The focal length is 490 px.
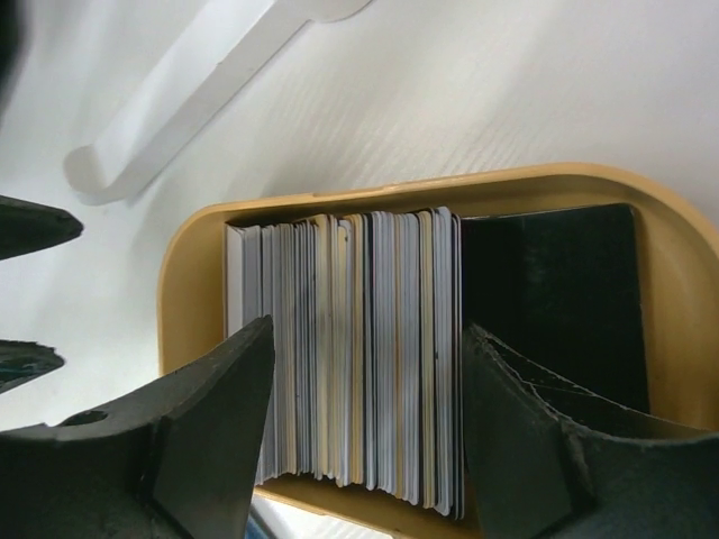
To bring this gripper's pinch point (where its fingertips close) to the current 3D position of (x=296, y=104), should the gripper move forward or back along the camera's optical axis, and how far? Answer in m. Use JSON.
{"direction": "forward", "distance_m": 0.060}

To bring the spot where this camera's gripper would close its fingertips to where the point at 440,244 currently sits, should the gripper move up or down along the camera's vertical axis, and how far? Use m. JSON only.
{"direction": "up", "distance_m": 0.025}

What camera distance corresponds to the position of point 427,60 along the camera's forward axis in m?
0.175

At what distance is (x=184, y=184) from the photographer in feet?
0.826

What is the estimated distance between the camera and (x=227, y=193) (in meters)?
0.234

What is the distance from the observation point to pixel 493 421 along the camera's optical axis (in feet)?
0.328

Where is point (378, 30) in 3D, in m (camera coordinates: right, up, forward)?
(0.007, 0.092, 0.186)

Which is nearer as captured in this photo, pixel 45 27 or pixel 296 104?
pixel 296 104

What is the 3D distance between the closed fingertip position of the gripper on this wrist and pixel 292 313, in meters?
0.023

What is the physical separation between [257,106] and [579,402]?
0.190 meters

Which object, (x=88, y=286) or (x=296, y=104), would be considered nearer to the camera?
(x=296, y=104)

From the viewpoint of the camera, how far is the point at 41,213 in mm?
198

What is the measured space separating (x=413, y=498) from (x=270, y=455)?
4.9 centimetres

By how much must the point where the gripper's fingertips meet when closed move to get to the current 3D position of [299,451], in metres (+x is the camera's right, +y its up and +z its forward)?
(-0.020, -0.042, 0.007)

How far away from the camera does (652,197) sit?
0.366 feet

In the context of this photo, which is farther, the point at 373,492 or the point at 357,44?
the point at 357,44

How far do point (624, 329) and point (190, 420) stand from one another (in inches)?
4.10

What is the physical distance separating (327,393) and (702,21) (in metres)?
0.151

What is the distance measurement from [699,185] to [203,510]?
14.6 cm

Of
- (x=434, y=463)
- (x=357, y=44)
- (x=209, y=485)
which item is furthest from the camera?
(x=357, y=44)

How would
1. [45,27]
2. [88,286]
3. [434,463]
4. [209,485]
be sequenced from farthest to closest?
1. [45,27]
2. [88,286]
3. [434,463]
4. [209,485]

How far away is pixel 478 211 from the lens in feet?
0.481

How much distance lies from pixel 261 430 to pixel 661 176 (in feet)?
0.434

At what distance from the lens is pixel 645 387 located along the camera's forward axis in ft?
0.396

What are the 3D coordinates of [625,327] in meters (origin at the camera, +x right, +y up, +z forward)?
(0.067, -0.015, 0.121)

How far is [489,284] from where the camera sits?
0.135 meters

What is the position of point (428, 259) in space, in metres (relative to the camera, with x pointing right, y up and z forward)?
(0.020, 0.003, 0.140)
